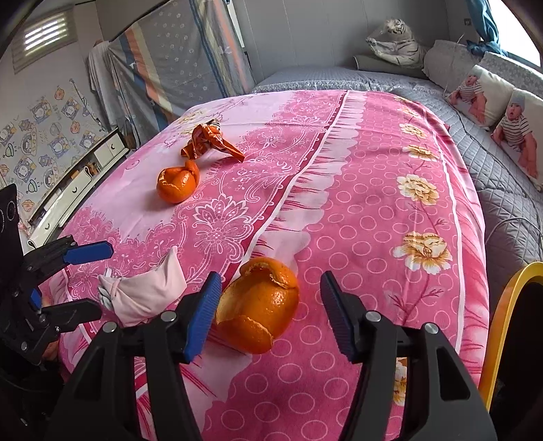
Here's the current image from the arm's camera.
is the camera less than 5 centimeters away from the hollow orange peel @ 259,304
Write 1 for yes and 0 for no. 0
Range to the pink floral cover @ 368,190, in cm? 19.6 centimeters.
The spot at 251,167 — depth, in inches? 11.1 inches.
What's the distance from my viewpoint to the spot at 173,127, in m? 0.528 meters.
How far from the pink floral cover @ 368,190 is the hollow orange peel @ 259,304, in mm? 154 millimeters.
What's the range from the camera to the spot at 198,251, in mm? 193 millimeters.
